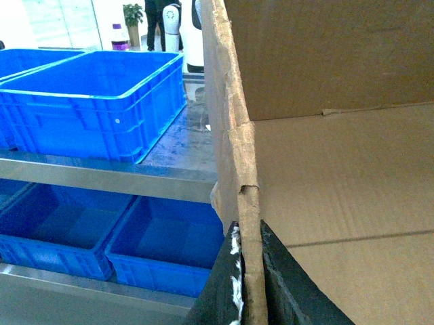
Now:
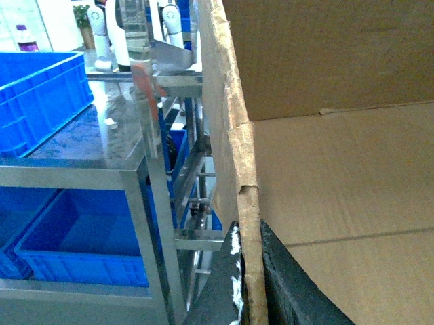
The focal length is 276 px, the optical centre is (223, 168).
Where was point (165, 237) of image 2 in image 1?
hidden
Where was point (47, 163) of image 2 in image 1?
[170, 172]
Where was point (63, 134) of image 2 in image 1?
[168, 139]
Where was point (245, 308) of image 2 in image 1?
on the gripper
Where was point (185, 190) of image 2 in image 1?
hidden
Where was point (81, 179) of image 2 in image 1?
[205, 192]
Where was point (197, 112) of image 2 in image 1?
hidden
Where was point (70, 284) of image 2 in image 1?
[153, 291]
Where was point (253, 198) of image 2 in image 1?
moved
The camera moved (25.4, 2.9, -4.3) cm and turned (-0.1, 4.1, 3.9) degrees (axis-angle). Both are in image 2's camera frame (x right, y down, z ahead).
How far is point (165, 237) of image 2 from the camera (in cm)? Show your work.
In image 1: hidden, so can't triangulate
Depth by eye ≈ 73.3 cm
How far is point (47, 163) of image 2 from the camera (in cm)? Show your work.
In image 1: (170, 172)
Lens distortion: small
Without the rotation = (170, 172) rotated by (0.1, -4.1, -3.9) degrees = (150, 176)
Disparity in x = 150 - 47 = 103 px
Pixels from centre = 150 - 223 = -73 px
Depth = (focal length * move right - pixels from centre * move ahead) / disparity = (276 * 25.4 - (-73) * (-4.3)) / 103 = (7010.4 - 313.9) / 103 = 6696.5 / 103 = 65.0 cm
